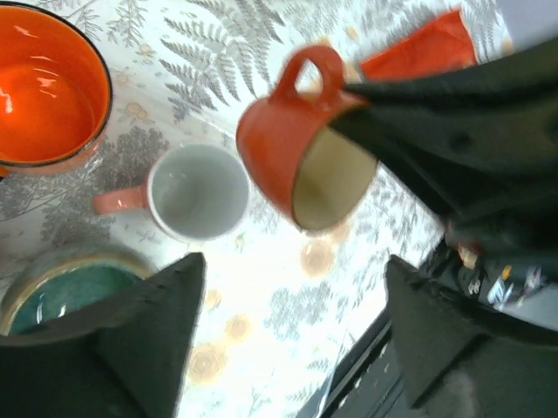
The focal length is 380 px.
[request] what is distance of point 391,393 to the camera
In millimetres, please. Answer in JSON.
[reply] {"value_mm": 433}
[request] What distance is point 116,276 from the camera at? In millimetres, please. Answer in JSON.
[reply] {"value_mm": 232}
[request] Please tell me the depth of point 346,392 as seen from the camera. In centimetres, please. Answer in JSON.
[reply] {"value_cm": 40.6}
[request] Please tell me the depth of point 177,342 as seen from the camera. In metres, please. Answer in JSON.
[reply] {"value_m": 0.118}
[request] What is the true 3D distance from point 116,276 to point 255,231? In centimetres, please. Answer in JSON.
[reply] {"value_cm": 15.3}
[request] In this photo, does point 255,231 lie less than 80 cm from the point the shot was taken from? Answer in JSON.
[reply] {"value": true}
